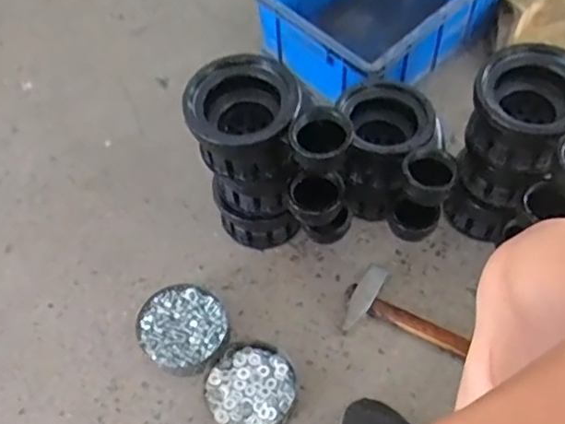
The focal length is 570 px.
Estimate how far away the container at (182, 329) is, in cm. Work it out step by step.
Edges: (135, 328), (230, 328)
Actual size ≈ 14.1 cm
Size in the image = 230 - 135 = 95 px
Distance = focal length * actual size / size in the image = 570 * 14.1 / 95 = 84.6 cm
